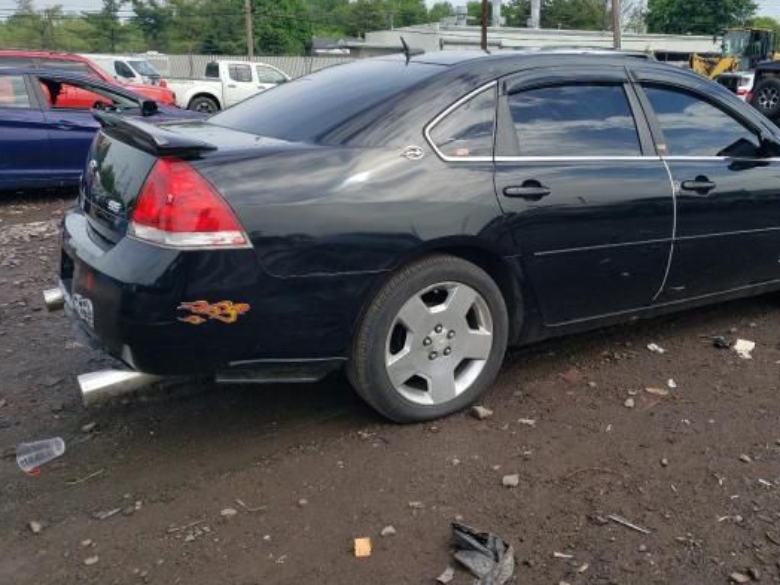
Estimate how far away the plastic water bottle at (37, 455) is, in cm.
302.3
